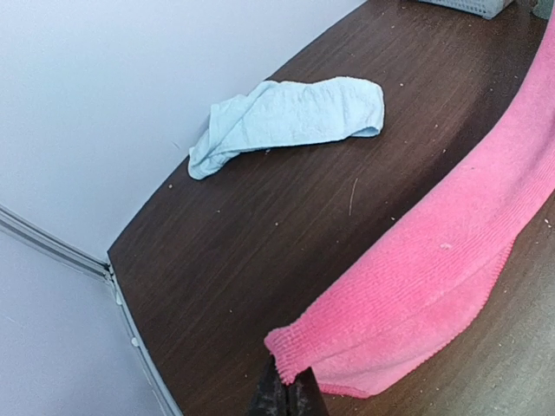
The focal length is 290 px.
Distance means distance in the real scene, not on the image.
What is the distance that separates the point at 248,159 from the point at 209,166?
7.0 cm

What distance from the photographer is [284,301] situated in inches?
13.18

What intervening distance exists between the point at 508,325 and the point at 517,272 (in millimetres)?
57

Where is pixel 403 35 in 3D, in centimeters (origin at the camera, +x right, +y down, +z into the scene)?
(24.7, -37.5, 49.2)

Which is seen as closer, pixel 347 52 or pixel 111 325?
pixel 111 325

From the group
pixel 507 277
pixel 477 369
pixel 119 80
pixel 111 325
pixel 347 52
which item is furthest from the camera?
pixel 347 52

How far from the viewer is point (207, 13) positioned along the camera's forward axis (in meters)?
0.437

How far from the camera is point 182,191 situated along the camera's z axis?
0.516m

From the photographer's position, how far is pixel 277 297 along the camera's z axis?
0.340 m

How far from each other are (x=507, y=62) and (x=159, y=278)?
700 millimetres

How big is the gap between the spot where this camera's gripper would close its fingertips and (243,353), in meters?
0.259

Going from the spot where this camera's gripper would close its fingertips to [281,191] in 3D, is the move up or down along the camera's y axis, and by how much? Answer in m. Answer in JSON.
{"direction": "up", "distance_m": 0.090}

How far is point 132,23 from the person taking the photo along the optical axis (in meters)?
0.368

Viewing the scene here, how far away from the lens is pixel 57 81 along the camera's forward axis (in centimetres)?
33.7

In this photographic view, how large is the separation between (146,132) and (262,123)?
228mm

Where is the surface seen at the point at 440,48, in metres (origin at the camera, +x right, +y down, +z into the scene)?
(0.293, -0.319, 0.435)

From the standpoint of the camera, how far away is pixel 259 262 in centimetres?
37.4

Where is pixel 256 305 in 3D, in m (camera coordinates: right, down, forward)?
(-0.035, 0.109, 0.345)

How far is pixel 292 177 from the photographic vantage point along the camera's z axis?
420 mm

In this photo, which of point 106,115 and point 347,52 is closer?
point 106,115

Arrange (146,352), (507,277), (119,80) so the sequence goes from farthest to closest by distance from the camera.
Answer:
(119,80) → (146,352) → (507,277)

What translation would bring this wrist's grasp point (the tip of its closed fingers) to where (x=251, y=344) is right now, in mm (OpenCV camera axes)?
(-40, 99, 230)

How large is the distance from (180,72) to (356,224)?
41.3 centimetres

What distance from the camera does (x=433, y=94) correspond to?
0.390 m

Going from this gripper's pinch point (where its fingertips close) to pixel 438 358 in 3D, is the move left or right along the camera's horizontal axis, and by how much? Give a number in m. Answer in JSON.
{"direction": "right", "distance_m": 0.149}

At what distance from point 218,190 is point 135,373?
339mm

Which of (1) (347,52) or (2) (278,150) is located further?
(1) (347,52)
